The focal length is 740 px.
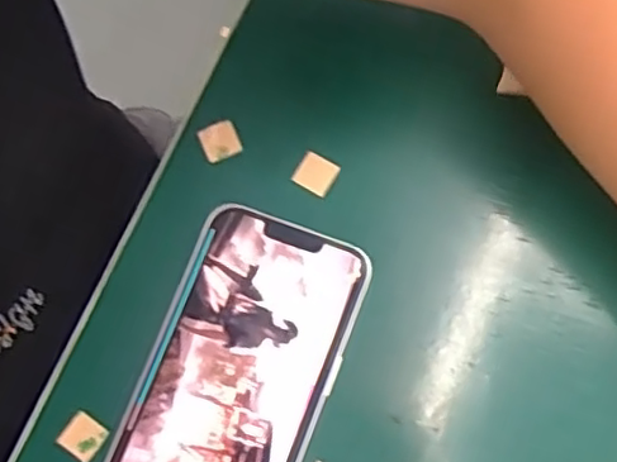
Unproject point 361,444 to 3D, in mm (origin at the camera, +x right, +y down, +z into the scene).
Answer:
(21, 86, 292)

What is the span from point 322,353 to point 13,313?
0.136 metres

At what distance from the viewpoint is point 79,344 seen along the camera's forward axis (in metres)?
0.318

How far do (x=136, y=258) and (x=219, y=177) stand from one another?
5.0 centimetres

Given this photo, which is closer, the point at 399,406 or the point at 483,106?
the point at 399,406

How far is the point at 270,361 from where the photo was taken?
0.297 metres

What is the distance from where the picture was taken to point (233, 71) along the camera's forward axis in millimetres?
332

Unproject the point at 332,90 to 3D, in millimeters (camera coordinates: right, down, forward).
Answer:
(11, -61, 331)

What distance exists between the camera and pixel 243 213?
0.314 metres

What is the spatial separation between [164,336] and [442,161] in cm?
13.8

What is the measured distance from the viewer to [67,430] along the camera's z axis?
30.7 centimetres

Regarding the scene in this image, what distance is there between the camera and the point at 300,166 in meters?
0.324

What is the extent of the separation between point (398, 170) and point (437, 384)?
94 millimetres

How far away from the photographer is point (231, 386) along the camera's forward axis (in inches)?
11.63

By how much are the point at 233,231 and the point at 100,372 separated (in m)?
0.080

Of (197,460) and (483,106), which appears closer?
(197,460)

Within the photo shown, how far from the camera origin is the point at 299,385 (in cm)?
29.4

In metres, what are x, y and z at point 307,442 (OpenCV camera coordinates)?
(0.000, 0.083, 0.290)

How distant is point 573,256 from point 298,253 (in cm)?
11.4

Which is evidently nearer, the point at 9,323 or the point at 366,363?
the point at 366,363

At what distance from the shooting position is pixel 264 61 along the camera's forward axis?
1.087 ft
